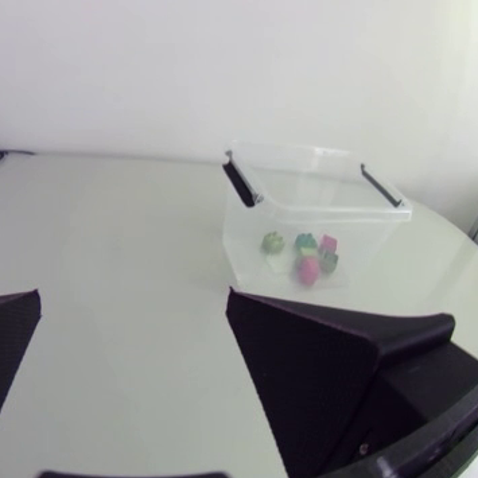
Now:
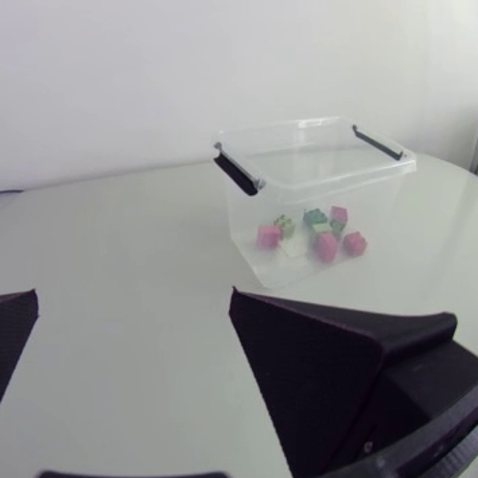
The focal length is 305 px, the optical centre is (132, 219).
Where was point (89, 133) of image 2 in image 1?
[110, 114]
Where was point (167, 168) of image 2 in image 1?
[178, 163]
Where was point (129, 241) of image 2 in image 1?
[127, 224]
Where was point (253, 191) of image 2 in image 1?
[251, 204]
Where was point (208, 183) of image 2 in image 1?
[209, 186]
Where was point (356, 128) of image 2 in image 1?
[363, 167]
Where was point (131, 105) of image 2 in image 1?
[156, 96]
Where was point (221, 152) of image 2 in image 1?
[230, 160]
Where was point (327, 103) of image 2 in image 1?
[345, 136]
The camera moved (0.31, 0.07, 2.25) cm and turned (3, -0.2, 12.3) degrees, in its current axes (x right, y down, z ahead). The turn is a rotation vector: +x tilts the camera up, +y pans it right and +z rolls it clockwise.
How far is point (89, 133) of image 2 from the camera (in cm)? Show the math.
Same point in image 1: (110, 114)
Lens distortion: too large to triangulate
Estimated depth: about 69.3 cm
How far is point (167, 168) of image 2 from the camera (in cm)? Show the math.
Same point in image 1: (178, 163)
Lens distortion: small
Without the rotation = (178, 163) rotated by (-3, 0.2, -12.3) degrees = (167, 171)
Parallax in y = 171 - 168 = 3 px, too small to triangulate
Estimated depth: about 73.4 cm
